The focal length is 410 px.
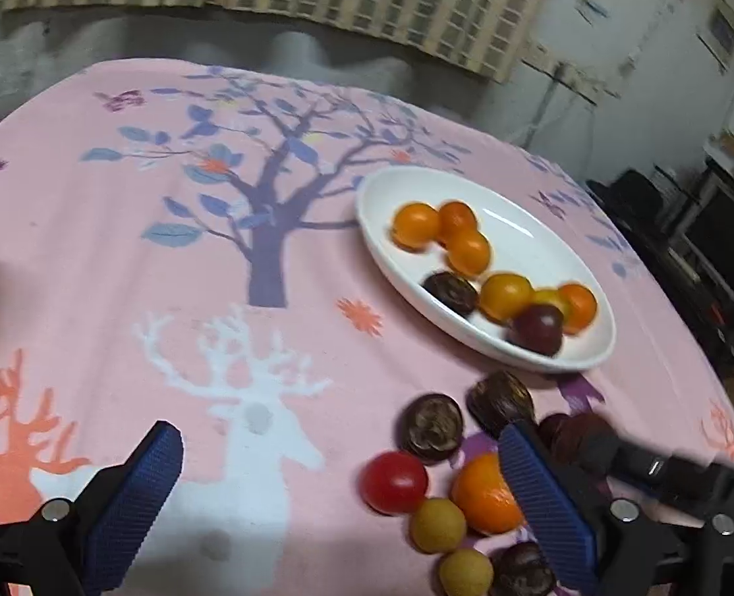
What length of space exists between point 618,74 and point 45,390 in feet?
5.15

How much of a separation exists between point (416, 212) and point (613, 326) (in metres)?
0.20

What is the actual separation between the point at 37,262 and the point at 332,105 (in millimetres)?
462

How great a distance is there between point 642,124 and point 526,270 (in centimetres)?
131.3

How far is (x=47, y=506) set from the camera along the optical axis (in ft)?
0.19

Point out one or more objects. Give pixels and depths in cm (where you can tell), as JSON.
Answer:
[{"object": "red tomato", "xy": [393, 482], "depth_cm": 16.3}, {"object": "white plate", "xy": [489, 336]}, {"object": "pink tablecloth", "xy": [147, 291], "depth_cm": 21.4}, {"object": "orange", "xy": [480, 494], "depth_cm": 16.6}]

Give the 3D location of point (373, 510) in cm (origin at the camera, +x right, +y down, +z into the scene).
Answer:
(0.4, 9.9, 17.2)

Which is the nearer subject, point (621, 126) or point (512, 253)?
point (512, 253)

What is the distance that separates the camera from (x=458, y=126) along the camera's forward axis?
2.200 ft

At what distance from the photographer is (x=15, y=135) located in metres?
0.27

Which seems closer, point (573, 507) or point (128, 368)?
point (573, 507)

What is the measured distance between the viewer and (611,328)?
31.1 cm

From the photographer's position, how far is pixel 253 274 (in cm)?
25.6

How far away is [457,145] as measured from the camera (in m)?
0.62

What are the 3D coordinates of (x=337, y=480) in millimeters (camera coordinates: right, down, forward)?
(-13, 86, 177)

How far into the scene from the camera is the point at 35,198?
0.23m

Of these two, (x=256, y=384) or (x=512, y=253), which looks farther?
(x=512, y=253)

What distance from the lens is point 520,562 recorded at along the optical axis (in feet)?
0.49
